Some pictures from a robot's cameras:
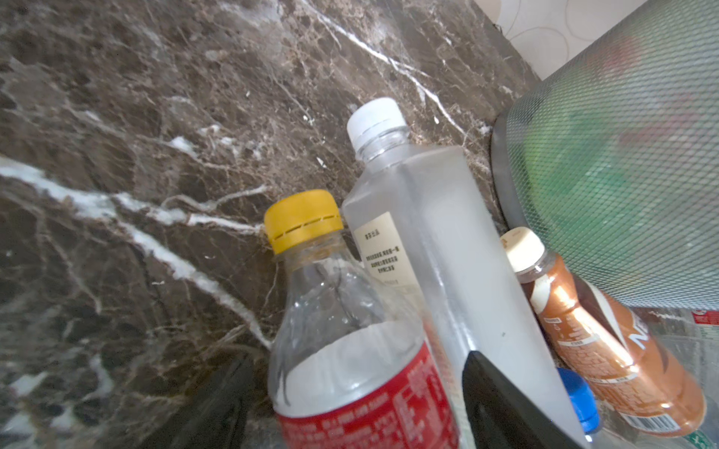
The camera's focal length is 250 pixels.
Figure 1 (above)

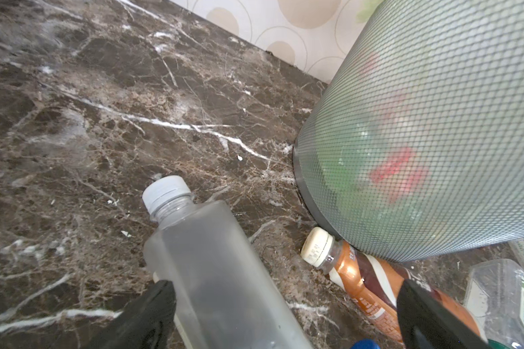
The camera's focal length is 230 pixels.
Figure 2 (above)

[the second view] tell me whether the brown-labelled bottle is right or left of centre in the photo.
right
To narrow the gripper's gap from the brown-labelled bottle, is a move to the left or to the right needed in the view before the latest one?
right
